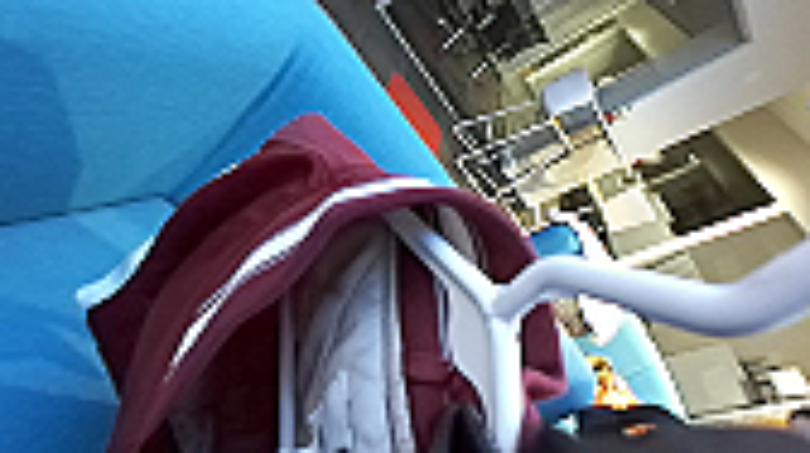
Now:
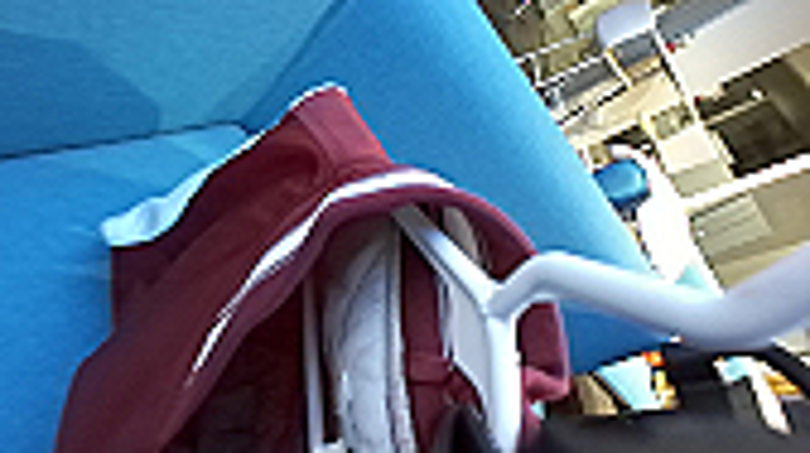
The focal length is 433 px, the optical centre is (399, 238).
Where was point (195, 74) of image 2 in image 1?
[118, 161]
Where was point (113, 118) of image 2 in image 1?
[30, 201]
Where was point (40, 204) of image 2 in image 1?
out of view
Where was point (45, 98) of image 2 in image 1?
out of view
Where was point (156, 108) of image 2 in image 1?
[77, 190]
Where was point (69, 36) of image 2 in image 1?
out of view
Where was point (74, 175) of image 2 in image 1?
out of view
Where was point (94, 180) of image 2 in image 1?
[4, 260]
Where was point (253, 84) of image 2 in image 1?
[181, 165]
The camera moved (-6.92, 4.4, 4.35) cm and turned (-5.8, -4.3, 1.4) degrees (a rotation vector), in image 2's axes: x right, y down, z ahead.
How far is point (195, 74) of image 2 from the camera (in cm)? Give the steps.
Match in image 1: (118, 161)
Lens distortion: small
Corrected for the turn = (118, 161) rotated by (5.8, 4.3, -1.4) degrees = (154, 126)
Parallax in y = 126 - 74 = 52 px
Pixels from centre = 126 - 238 = -112 px
Depth = (focal length × move down - pixels from centre × move ahead) / parallax = (433 × 4.4 - (-112) × 4.35) / 52 = (1905.2 - (-487.2)) / 52 = 2392.4 / 52 = 46.0 cm
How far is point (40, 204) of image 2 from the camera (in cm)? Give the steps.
Match in image 1: out of view, so can't triangulate
Estimated depth ≈ 39.1 cm
